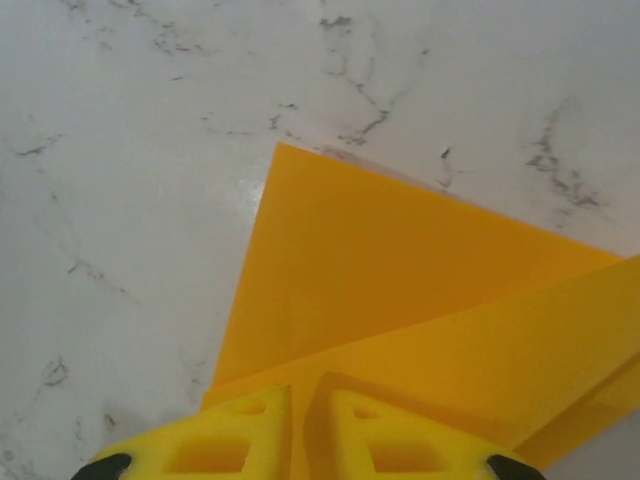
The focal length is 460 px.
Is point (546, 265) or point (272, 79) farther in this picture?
point (272, 79)

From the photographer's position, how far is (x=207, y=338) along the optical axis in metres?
0.116

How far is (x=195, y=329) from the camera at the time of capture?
118 mm

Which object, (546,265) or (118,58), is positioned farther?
(118,58)

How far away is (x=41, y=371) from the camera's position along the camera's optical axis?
0.146 m

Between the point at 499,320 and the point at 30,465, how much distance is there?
164mm

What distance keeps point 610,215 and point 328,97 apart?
5.8 cm

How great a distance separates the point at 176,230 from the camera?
0.118m

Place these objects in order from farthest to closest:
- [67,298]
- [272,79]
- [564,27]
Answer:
[67,298] > [272,79] > [564,27]

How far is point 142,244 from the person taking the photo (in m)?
0.123

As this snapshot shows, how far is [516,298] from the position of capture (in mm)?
73

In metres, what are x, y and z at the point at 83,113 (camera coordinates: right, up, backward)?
(-0.068, 0.036, -0.129)

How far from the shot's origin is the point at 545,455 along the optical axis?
8.4 centimetres

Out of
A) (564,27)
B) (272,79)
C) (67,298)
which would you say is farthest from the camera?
(67,298)

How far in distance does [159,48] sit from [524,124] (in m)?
0.090

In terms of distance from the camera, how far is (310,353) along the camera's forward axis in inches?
3.75

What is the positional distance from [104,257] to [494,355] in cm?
10.7

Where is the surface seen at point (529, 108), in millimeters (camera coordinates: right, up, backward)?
(37, 24, -82)

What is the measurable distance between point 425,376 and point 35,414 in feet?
0.453

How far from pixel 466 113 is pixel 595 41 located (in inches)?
0.91

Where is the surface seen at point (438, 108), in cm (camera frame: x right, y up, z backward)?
(2.3, 2.6, -8.8)

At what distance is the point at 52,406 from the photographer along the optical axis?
145 millimetres

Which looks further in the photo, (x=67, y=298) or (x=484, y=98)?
(x=67, y=298)
